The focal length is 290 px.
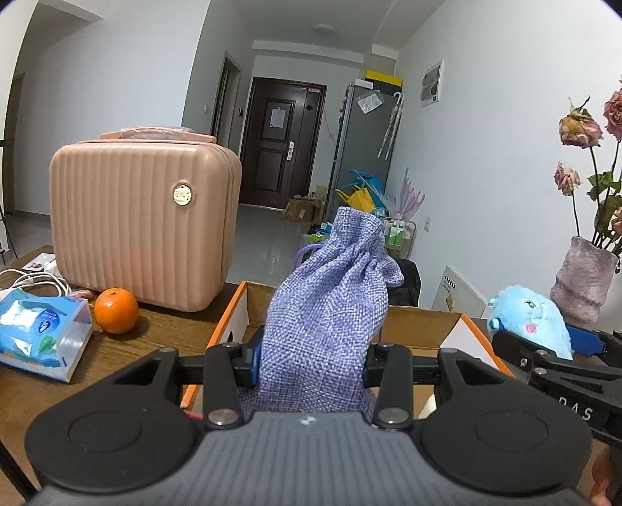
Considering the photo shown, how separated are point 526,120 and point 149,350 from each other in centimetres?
135.2

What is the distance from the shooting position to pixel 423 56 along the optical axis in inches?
76.92

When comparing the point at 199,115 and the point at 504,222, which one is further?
the point at 199,115

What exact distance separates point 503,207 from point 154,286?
3.993ft

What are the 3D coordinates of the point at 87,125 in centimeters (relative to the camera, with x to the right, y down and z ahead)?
(-229.2, -138.7, 209.6)

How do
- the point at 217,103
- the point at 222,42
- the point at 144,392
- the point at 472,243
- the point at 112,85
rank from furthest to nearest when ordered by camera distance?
the point at 217,103
the point at 222,42
the point at 112,85
the point at 472,243
the point at 144,392

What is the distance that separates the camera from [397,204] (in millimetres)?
2406

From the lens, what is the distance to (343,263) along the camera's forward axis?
5.42 inches

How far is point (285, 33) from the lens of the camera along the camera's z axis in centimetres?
313.3

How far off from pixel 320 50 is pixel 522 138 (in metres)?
3.820

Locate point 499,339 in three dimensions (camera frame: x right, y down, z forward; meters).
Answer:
(0.127, 0.053, 0.160)

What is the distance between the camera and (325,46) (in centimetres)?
347.2

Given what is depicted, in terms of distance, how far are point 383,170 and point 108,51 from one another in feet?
10.537

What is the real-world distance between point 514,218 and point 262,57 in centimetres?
444.9

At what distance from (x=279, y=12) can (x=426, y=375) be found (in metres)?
3.863

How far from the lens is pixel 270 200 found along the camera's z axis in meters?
4.701

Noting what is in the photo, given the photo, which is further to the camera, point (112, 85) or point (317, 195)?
point (317, 195)

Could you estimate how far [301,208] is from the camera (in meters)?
4.138

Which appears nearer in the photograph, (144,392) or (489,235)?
(144,392)

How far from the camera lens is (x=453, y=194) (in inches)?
56.91

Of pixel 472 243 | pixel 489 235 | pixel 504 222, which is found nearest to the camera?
pixel 504 222

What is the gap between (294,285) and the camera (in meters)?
0.131

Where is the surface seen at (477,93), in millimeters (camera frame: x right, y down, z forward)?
(895, -888, 1173)
